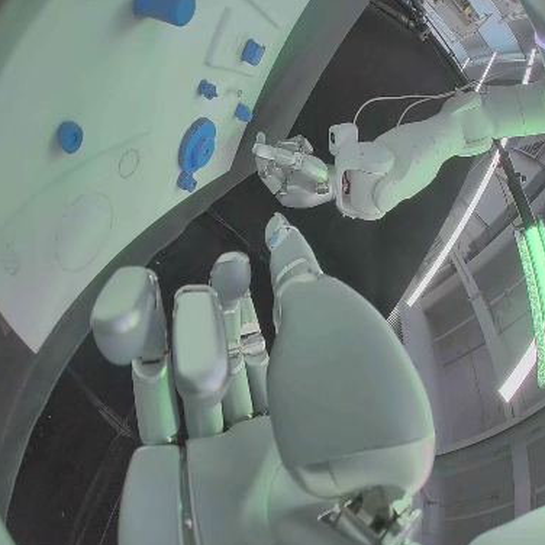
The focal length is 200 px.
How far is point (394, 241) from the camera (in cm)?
109.2
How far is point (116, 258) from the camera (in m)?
0.18
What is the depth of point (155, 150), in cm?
15.0
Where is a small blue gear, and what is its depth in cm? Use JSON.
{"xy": [199, 142], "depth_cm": 19.4}
